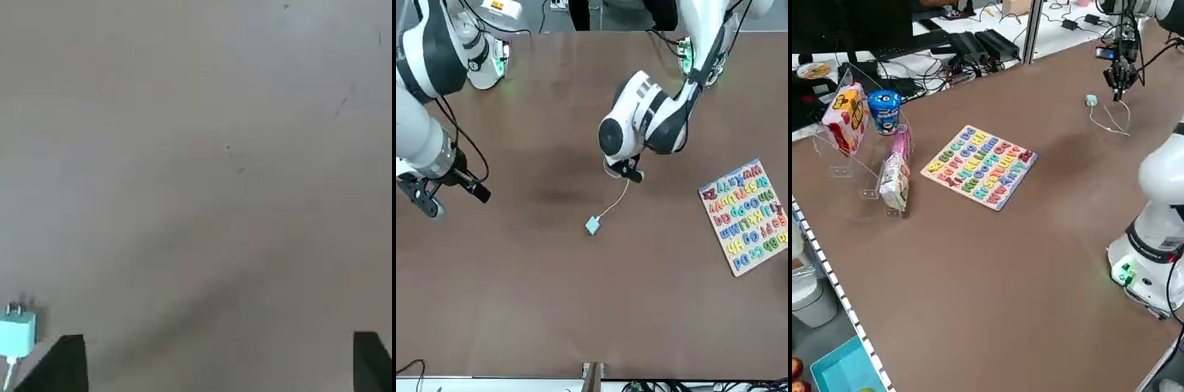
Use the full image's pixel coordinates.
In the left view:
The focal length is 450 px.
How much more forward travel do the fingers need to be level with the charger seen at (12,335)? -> 32.8 centimeters along the approach axis.
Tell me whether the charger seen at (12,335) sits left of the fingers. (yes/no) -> Yes.
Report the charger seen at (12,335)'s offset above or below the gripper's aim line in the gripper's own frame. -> Around 16.0 centimeters down, I think.
